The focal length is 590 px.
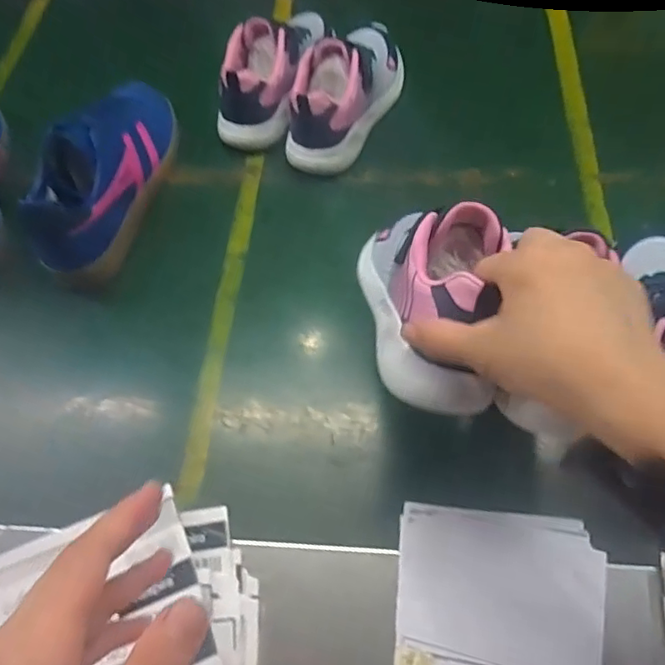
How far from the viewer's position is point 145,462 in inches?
19.61

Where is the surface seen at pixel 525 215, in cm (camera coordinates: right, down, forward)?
(19.5, -11.8, 59.6)

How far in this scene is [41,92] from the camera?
71.6cm

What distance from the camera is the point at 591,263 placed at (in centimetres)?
28.9

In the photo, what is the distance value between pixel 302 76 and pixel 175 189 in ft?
0.590

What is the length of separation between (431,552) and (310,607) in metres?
0.093

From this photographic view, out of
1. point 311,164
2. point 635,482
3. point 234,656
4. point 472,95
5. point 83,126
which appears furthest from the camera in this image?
point 472,95

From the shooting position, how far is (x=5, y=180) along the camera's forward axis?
2.175ft

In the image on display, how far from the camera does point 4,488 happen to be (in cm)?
46.0

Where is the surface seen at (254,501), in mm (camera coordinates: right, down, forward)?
(-60, 130, 455)

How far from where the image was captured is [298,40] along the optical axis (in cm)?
63.6

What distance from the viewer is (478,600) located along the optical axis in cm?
37.7

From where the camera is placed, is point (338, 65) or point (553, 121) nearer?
point (338, 65)

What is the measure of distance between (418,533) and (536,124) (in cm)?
48.5

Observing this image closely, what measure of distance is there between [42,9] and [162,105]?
32.8cm

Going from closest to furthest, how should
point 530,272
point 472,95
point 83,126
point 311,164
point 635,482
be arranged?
point 635,482, point 530,272, point 83,126, point 311,164, point 472,95

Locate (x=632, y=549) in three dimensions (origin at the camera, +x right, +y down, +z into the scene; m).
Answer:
(0.205, 0.148, 0.403)

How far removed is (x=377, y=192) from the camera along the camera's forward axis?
61.9 centimetres

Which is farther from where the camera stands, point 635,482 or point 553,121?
point 553,121

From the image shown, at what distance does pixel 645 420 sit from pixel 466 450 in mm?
264

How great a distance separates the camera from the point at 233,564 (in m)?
0.403

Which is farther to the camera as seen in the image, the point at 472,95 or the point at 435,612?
the point at 472,95

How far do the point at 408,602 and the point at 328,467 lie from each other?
120 mm
